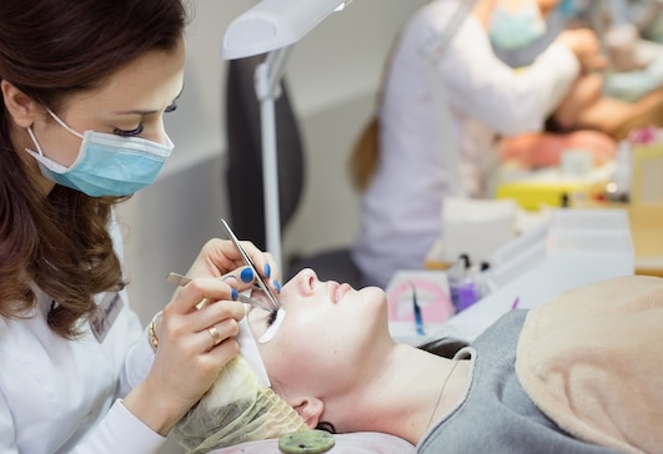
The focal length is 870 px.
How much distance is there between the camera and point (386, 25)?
366 centimetres

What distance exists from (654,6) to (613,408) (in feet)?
10.9

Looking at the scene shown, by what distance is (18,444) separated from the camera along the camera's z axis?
1.21m

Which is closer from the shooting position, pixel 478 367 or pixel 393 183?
pixel 478 367

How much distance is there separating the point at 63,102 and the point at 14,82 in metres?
0.06

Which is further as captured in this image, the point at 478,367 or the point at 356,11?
the point at 356,11

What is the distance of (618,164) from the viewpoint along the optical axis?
249 cm

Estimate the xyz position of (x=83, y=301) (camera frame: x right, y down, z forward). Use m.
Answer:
(-0.37, 0.11, 1.28)

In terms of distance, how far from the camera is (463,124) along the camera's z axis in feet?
8.86

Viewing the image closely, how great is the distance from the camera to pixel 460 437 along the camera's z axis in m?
1.06

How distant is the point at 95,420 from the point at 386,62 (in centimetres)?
163

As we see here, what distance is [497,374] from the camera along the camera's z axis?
1.19 meters

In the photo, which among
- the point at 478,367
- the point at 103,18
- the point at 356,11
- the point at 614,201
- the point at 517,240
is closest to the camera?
the point at 103,18

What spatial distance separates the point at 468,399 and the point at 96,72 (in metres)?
0.63

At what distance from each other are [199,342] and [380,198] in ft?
5.43

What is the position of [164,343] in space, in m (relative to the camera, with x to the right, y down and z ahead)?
(-0.21, 0.14, 1.06)

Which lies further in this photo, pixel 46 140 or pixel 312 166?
pixel 312 166

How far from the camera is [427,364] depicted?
1.31m

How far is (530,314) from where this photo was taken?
133 centimetres

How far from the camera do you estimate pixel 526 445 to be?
103cm

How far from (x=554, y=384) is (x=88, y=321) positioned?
2.34ft

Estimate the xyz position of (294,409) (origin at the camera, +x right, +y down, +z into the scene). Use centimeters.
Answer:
(-5, 26, 122)

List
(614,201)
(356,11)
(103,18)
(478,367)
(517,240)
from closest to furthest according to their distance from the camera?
1. (103,18)
2. (478,367)
3. (517,240)
4. (614,201)
5. (356,11)
